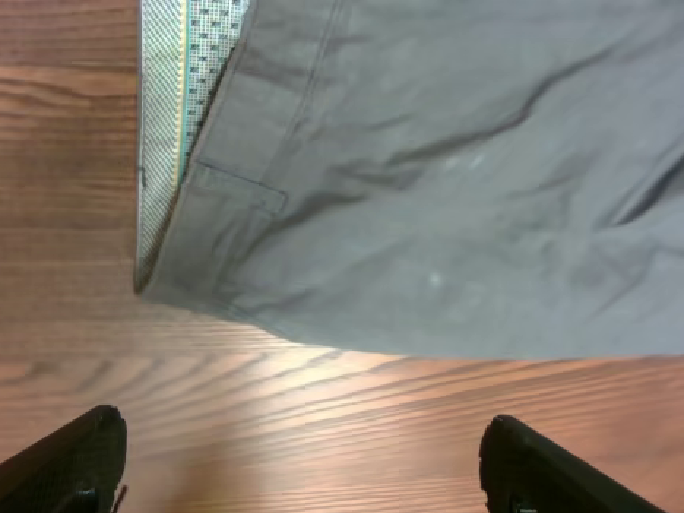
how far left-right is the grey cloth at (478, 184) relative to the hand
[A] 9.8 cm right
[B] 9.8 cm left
[A] 9.8 cm right
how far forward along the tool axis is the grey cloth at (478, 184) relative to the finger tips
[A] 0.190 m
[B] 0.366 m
[A] 0.190 m
